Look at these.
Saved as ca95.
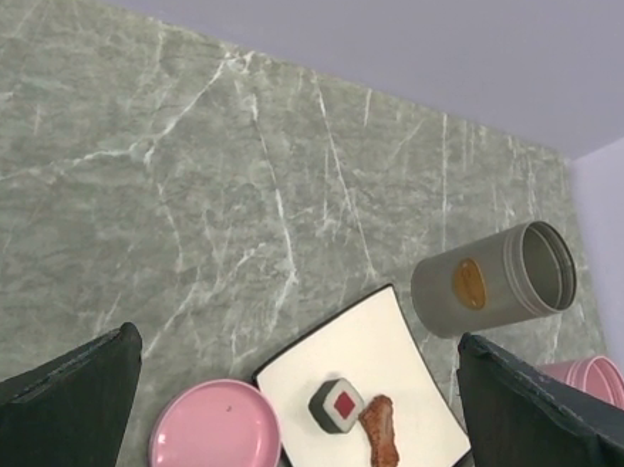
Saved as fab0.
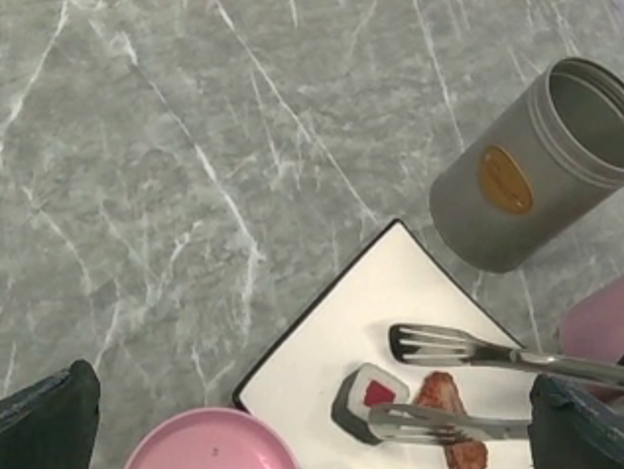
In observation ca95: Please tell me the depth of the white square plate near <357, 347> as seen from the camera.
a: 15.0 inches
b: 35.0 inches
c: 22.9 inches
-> c
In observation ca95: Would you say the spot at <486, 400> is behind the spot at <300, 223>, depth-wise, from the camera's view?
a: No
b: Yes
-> a
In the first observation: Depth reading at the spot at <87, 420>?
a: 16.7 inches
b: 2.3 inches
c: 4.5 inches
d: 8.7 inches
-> c
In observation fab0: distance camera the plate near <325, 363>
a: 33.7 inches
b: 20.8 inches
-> b
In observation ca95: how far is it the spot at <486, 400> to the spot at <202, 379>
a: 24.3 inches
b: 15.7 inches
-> b
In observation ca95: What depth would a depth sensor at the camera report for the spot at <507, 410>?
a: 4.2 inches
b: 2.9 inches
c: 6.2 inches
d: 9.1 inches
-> a
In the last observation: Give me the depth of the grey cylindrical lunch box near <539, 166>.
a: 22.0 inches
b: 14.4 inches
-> a
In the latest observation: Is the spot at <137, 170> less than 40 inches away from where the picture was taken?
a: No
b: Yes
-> b
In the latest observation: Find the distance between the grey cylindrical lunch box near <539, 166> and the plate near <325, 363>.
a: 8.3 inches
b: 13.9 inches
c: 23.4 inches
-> a
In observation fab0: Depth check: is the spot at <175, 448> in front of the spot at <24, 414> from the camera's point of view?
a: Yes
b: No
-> b
